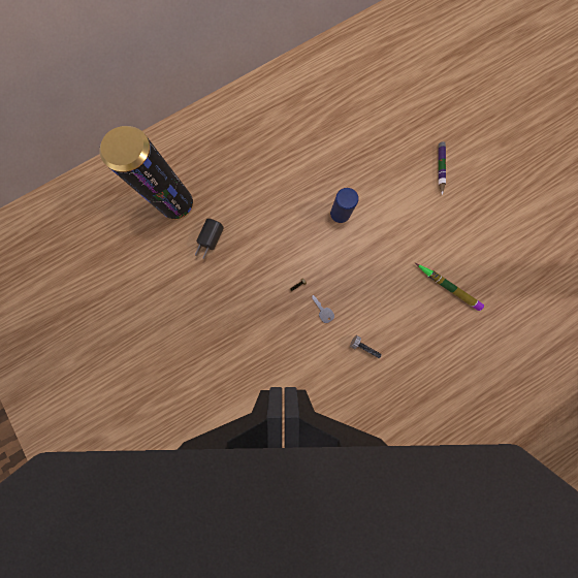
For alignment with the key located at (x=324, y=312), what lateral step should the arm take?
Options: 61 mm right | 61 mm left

61 mm right

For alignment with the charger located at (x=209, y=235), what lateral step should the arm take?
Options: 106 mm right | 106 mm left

106 mm left

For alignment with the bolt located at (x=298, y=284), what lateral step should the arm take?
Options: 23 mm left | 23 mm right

23 mm right

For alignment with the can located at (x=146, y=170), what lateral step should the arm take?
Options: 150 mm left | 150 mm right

150 mm left

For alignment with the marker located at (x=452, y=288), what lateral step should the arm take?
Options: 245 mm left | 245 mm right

245 mm right

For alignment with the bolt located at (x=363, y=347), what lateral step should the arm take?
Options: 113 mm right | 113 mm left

113 mm right

